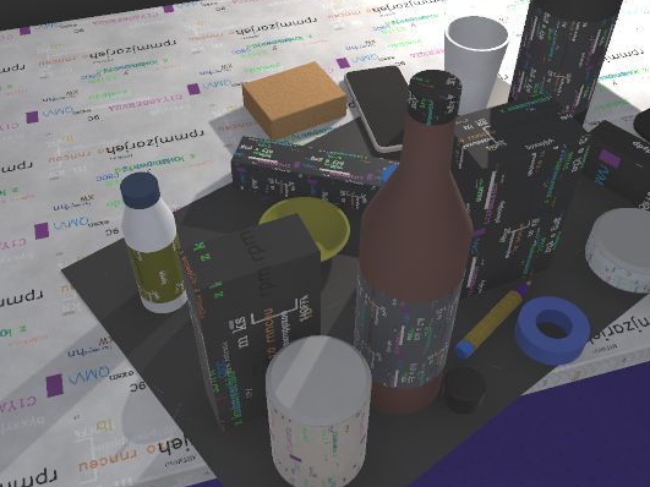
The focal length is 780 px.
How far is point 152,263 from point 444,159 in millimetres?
297

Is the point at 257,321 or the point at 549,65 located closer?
the point at 257,321

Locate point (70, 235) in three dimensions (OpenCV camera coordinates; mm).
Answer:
(-254, -8, 776)

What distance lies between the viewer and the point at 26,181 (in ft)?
2.720

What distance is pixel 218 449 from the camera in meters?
0.618

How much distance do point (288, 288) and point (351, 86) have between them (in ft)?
1.499

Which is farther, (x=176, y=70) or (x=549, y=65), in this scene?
(x=176, y=70)

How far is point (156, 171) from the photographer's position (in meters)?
0.840

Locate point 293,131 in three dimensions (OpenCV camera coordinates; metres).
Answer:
(-0.036, -0.126, 0.880)

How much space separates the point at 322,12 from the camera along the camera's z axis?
1.056m

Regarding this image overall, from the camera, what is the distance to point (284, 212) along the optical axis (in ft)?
2.556

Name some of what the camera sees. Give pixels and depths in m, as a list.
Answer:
- box (294, 100): 0.875 m
- marker (490, 322): 0.688 m
- cup (475, 61): 0.840 m

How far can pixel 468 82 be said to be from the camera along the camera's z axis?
865 mm

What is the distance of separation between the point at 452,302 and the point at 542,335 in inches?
6.34

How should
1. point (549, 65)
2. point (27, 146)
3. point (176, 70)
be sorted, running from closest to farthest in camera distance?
point (549, 65) → point (27, 146) → point (176, 70)

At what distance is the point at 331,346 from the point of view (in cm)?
55.3

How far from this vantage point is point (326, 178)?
2.558 feet

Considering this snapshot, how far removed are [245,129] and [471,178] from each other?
34.9cm
